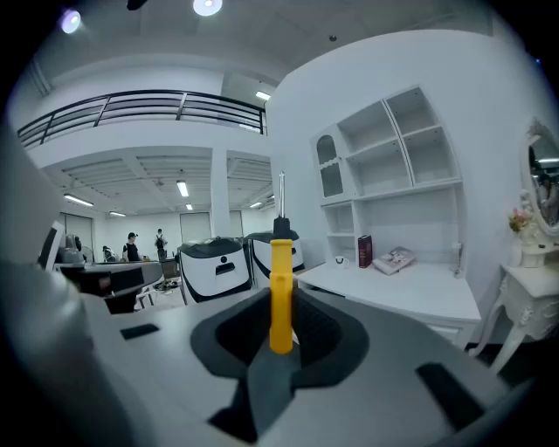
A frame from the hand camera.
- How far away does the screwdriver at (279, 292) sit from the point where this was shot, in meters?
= 0.102
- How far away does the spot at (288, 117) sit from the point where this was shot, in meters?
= 1.723
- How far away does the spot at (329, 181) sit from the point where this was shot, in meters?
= 1.023
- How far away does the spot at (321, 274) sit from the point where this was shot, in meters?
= 0.895
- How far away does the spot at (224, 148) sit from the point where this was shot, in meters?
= 1.798
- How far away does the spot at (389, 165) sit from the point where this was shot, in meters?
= 0.810
